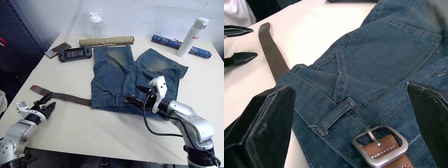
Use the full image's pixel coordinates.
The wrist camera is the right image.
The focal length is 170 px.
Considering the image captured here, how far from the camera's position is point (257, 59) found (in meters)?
0.37

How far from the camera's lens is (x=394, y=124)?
0.546 ft

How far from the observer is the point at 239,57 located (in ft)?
1.17

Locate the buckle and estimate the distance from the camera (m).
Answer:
(380,145), 0.144 m

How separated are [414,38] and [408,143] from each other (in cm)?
17.4

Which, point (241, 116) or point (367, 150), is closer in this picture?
point (241, 116)

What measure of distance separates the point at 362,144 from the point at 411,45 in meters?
0.17

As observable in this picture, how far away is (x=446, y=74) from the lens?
188 mm

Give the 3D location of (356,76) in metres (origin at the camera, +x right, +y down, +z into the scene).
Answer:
(0.028, -0.011, 0.234)

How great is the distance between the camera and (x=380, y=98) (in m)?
0.19

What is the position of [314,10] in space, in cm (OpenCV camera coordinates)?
(-6.6, -22.1, 49.0)

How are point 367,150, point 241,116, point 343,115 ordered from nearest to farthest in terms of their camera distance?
point 241,116 < point 367,150 < point 343,115

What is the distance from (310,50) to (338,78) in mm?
127

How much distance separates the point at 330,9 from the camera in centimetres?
46.2

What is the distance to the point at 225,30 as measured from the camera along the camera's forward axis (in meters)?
0.31

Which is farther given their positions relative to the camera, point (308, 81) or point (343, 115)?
point (308, 81)

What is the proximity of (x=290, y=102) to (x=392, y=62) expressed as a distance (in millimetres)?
184

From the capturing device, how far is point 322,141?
182 mm
